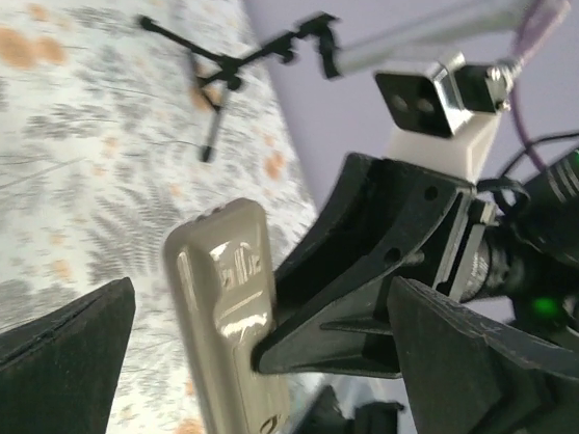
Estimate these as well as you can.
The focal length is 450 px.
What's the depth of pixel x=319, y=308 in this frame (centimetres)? 20.0 centimetres
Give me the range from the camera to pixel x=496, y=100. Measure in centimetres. 21.6 centimetres
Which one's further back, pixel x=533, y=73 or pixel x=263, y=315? pixel x=533, y=73
